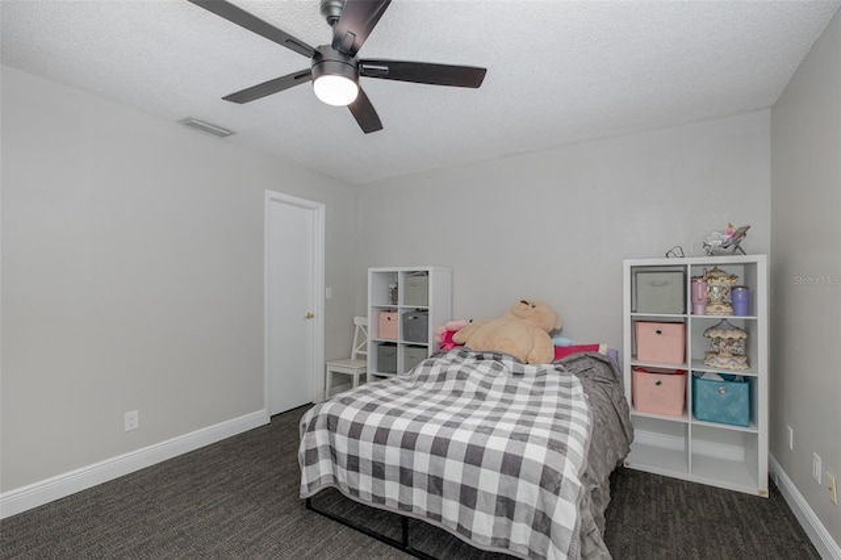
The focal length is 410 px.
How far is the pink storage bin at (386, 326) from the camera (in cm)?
395.3
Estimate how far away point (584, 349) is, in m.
3.09
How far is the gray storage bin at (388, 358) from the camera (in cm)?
393.4
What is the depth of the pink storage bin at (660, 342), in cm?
275.2
